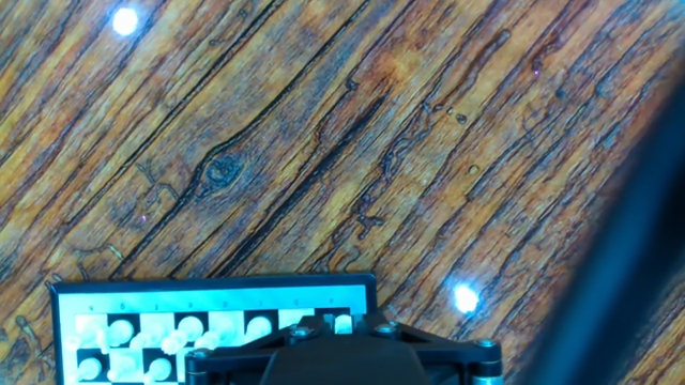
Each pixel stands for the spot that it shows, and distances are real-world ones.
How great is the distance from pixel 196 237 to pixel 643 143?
29.1 centimetres

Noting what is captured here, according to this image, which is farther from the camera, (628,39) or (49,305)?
(49,305)

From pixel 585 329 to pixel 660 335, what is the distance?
1.80 inches

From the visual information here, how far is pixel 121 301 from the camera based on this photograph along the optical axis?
1.030 feet

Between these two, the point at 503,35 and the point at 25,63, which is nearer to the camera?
the point at 503,35

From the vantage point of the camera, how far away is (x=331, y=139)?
0.314 m

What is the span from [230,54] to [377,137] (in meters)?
0.111

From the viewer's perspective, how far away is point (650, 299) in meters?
0.301

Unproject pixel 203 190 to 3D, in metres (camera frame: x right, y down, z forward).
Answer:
(-0.095, -0.006, 0.323)

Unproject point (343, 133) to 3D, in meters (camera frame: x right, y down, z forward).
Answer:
(-0.003, -0.043, 0.314)

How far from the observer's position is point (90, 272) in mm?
331

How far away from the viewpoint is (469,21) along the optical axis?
304 mm

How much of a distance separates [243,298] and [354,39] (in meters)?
0.180

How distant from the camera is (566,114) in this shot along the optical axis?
302 millimetres

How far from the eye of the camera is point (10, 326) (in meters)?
0.337

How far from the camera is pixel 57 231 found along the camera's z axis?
332 mm

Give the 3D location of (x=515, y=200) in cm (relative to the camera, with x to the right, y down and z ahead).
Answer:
(10.6, 0.1, 30.6)

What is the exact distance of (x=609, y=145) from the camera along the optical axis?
0.300 metres

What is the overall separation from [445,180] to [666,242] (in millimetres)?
140

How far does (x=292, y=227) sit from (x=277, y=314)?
5.7 centimetres
